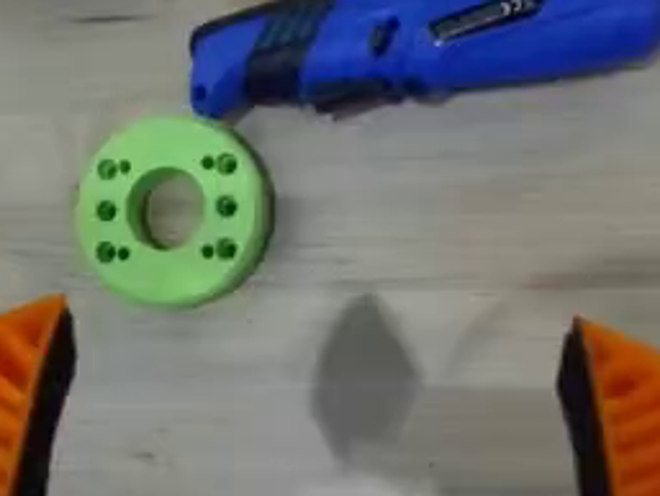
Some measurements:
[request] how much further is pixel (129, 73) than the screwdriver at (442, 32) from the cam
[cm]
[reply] approximately 6.7 centimeters
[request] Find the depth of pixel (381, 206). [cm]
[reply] approximately 42.6 centimeters
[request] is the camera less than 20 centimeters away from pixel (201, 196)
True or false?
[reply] false
